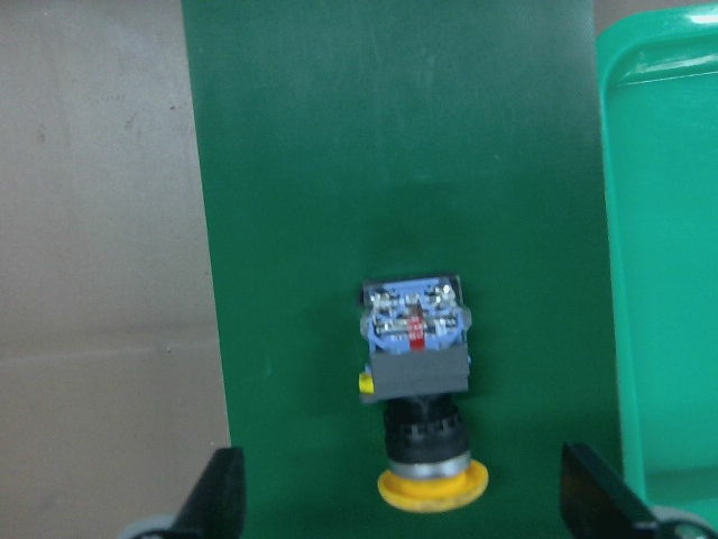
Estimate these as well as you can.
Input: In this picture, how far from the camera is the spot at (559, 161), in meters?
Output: about 0.188 meters
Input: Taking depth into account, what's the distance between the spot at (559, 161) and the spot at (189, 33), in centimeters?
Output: about 14.0 centimeters
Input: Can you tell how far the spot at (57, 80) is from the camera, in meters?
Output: about 0.260 meters
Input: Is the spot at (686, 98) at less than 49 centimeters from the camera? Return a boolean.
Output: true
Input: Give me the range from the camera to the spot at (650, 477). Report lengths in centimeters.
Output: about 26.6 centimeters
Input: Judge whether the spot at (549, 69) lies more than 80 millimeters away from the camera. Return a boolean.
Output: true
